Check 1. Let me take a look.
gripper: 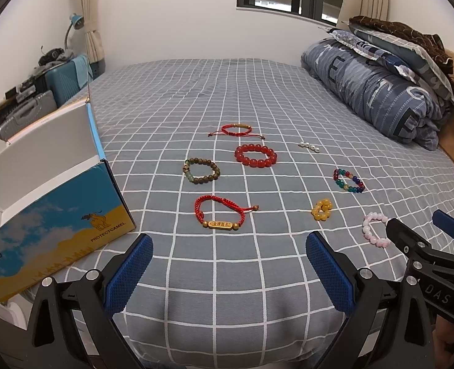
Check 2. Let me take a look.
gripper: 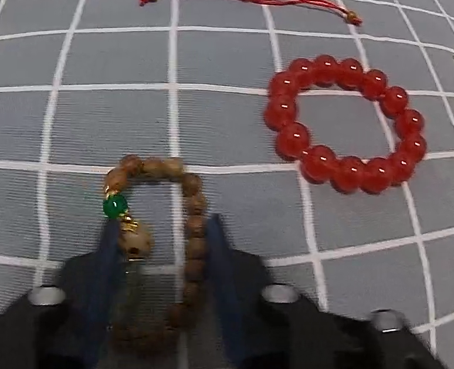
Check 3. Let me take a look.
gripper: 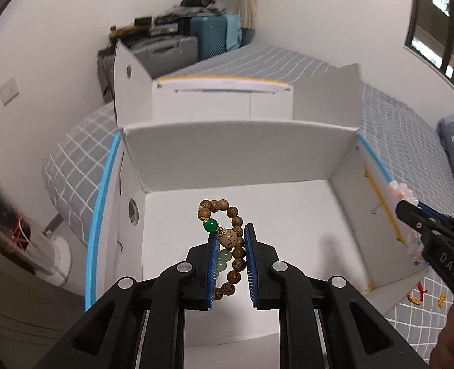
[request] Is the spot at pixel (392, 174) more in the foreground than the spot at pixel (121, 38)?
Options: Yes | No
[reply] Yes
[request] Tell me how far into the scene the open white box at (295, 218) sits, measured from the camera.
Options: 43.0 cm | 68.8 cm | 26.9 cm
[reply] 26.9 cm
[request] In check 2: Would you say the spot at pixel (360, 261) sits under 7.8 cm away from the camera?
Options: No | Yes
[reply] No
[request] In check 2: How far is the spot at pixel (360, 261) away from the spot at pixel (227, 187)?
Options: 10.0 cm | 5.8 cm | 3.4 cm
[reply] 5.8 cm
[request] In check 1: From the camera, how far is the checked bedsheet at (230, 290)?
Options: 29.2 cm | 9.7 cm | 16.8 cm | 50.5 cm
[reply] 16.8 cm
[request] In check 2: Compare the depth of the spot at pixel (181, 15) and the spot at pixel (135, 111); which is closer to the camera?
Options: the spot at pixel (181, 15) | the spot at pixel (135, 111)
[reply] the spot at pixel (135, 111)
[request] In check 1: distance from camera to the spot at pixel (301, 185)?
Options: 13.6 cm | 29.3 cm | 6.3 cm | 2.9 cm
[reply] 29.3 cm
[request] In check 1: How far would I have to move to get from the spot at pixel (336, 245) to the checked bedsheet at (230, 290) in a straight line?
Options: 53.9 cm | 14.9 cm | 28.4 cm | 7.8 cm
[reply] 14.9 cm
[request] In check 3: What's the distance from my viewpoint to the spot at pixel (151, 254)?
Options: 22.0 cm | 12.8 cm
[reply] 22.0 cm
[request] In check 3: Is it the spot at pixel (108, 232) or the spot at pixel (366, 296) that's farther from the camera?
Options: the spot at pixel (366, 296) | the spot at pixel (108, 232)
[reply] the spot at pixel (366, 296)
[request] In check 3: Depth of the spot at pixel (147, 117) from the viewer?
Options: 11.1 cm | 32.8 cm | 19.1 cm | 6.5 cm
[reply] 32.8 cm
